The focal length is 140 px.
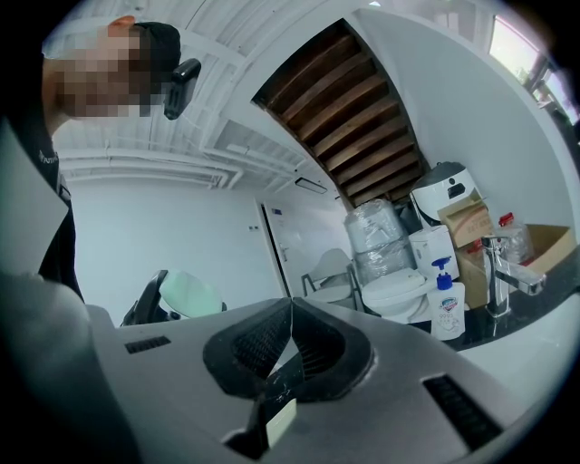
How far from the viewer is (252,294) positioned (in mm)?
1827

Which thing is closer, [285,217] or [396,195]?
[396,195]

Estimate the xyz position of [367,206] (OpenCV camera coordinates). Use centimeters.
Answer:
(72.7, -23.9, 117.6)

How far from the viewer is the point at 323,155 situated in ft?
5.467

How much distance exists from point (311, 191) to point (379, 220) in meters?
3.267

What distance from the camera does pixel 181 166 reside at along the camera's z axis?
1.369m

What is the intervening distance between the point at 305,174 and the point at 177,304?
10.904 ft

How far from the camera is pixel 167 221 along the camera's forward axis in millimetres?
1377

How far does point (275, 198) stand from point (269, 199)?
0.227 m

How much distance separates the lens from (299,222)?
3.107m

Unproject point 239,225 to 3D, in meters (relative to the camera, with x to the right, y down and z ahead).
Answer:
(-0.797, -0.102, 2.112)

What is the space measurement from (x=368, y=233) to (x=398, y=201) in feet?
4.329

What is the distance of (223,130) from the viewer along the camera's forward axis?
145.9 cm

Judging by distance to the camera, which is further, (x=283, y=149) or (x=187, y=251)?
(x=283, y=149)

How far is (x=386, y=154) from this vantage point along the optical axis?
4.660ft

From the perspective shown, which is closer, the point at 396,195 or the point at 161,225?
the point at 161,225

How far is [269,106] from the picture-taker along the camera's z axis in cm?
118.2
